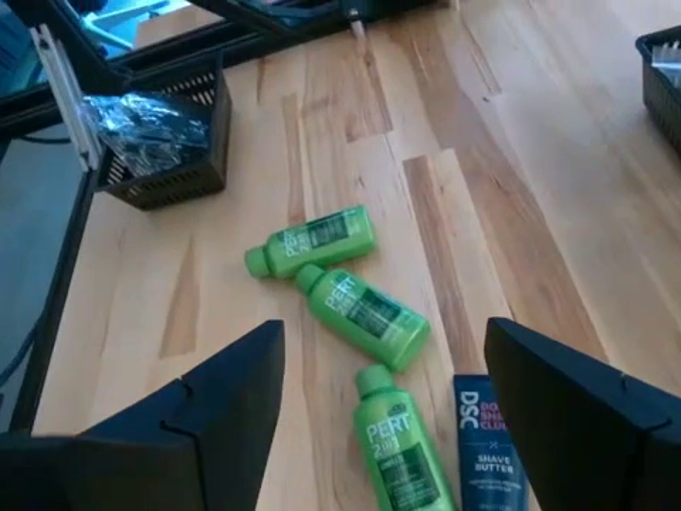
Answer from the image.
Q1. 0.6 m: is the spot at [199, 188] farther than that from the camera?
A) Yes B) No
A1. B

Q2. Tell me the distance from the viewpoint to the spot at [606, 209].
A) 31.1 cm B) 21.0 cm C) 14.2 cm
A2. A

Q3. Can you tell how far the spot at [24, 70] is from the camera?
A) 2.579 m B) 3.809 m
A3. A

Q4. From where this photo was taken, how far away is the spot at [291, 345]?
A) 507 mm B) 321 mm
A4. B

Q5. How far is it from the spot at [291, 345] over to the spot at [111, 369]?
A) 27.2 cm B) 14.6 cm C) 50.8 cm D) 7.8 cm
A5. B

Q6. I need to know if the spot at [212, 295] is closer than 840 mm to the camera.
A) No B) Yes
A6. B

